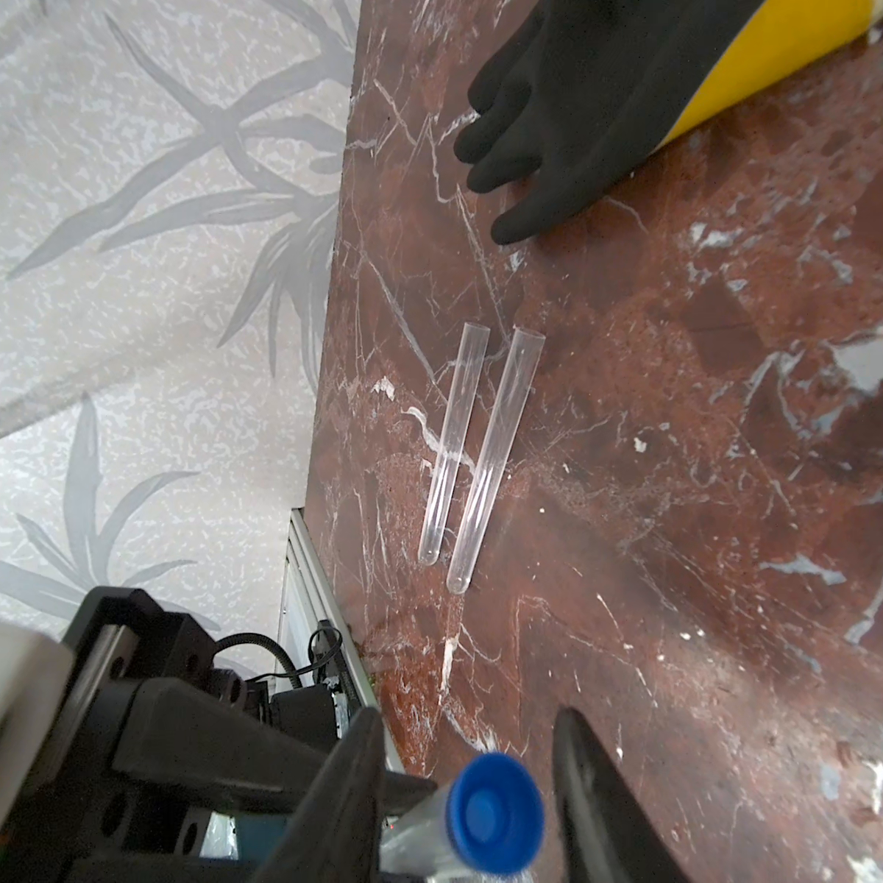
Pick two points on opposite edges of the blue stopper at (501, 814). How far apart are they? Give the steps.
Actual size ~ 1.6 cm
Edge pixels: (446, 814), (543, 814)
Size in the image = 543 - 446 = 97 px
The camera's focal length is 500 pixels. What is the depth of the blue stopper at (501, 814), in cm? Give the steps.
Distance from the camera = focal length * actual size / size in the image = 500 * 1.6 / 97 = 8.2 cm
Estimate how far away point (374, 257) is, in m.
0.448
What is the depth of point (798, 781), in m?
0.141
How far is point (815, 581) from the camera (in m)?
0.139
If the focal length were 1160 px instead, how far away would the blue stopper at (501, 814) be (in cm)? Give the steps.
Distance from the camera = focal length * actual size / size in the image = 1160 * 1.6 / 97 = 19.1 cm
